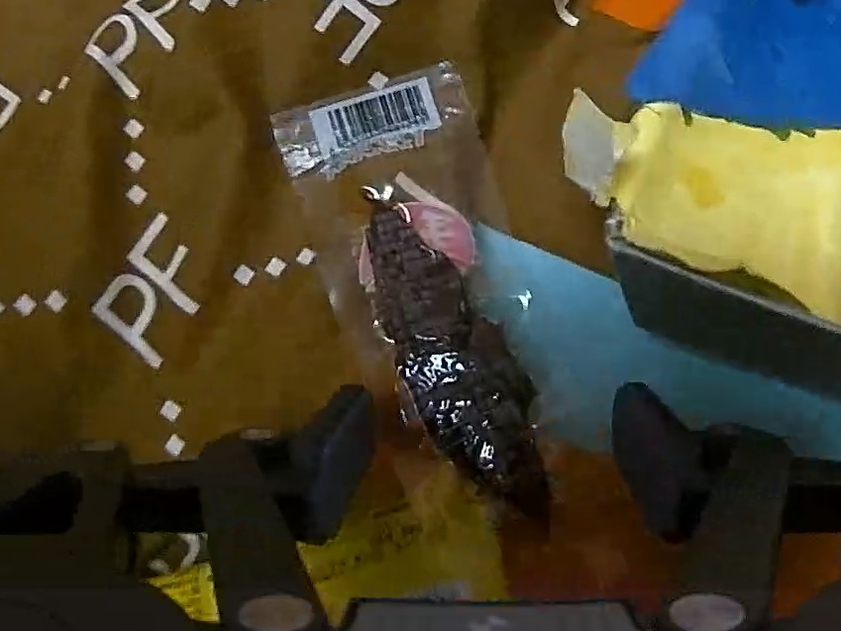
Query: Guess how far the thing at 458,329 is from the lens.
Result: 16.2 cm
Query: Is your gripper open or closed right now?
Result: My gripper is open.
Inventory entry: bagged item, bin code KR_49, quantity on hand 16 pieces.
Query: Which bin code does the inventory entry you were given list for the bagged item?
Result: The inventory entry lists bin code KR_49.
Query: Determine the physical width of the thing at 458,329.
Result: 2.6 cm
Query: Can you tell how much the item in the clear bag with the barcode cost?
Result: No, I can't tell its price.
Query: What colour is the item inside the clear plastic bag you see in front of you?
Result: Very dark brown
